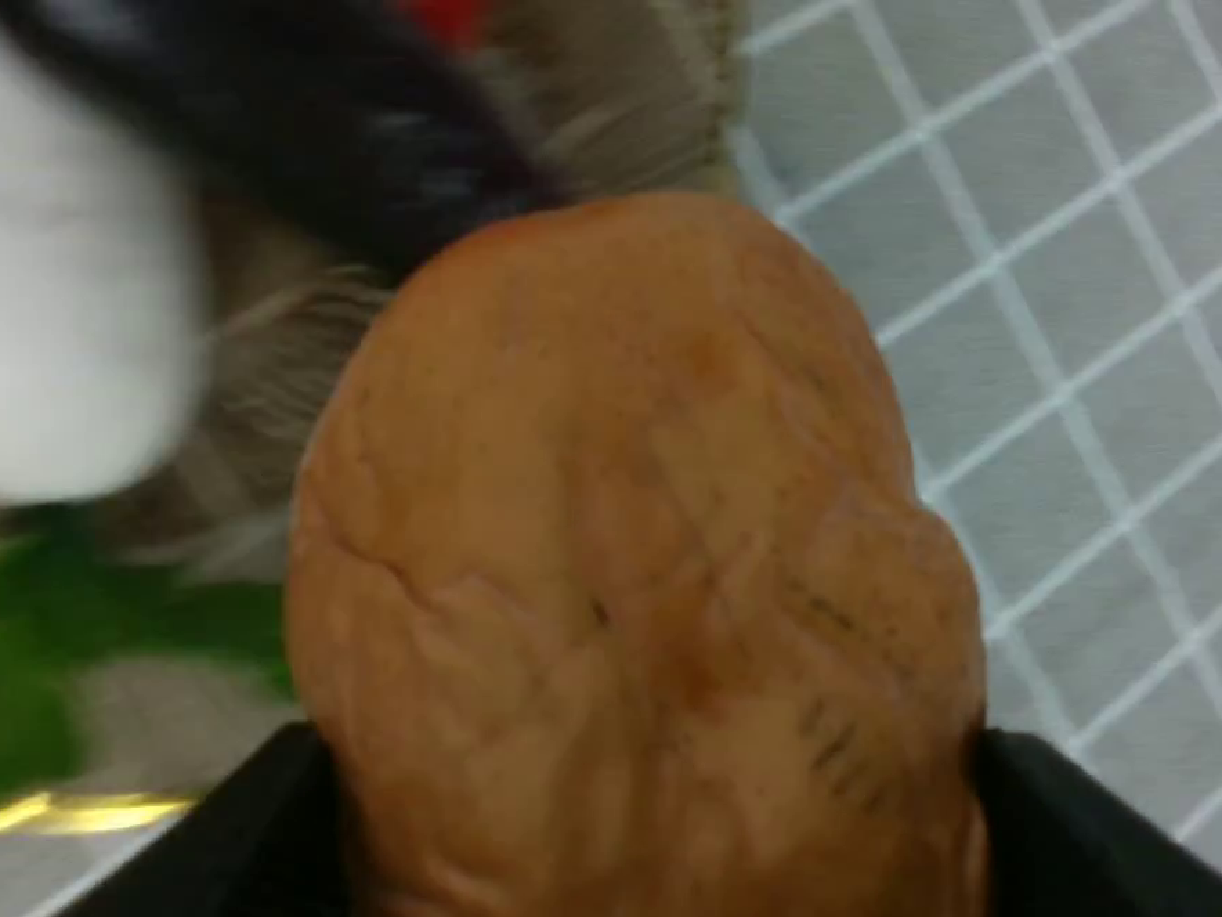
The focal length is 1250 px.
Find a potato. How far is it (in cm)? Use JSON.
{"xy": [628, 607], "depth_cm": 9.3}
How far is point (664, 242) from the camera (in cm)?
10.6
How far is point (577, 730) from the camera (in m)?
0.090
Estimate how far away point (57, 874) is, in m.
0.236
